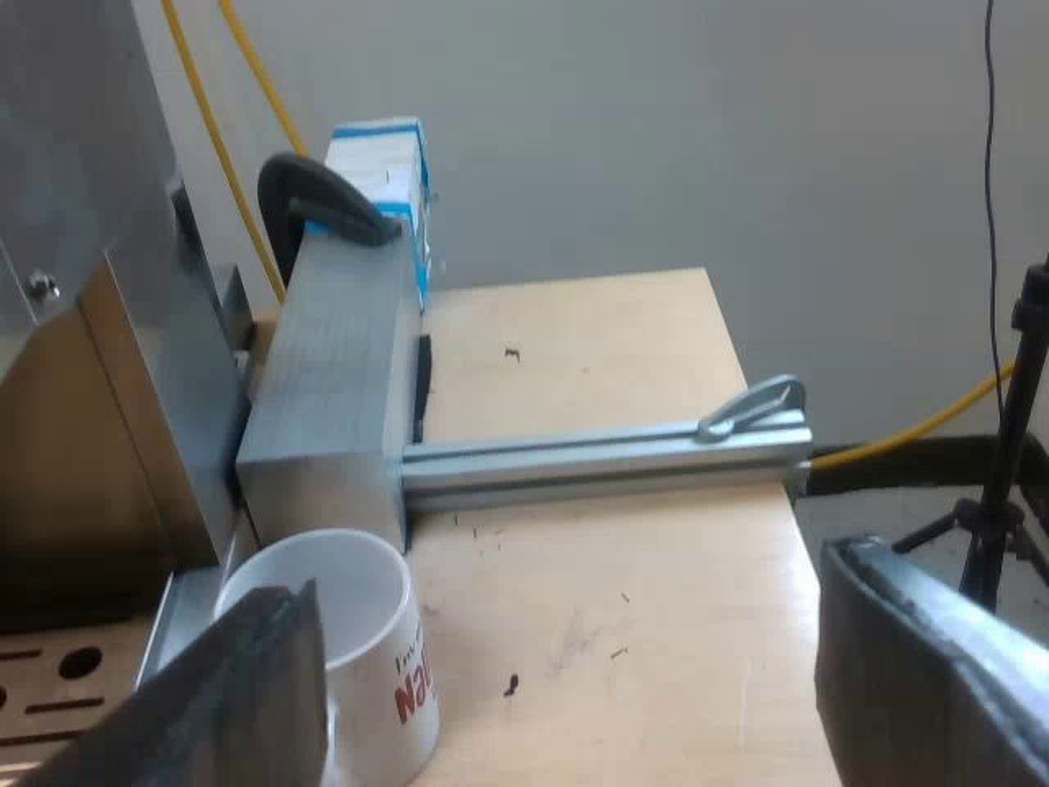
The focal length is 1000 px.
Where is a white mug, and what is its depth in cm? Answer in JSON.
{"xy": [374, 643], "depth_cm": 39.5}
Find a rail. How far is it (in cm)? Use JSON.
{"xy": [607, 451], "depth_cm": 58.1}
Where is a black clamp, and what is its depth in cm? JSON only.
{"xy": [328, 197], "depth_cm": 72.4}
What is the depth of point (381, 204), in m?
0.770
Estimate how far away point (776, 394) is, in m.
0.595
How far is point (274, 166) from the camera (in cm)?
74.5
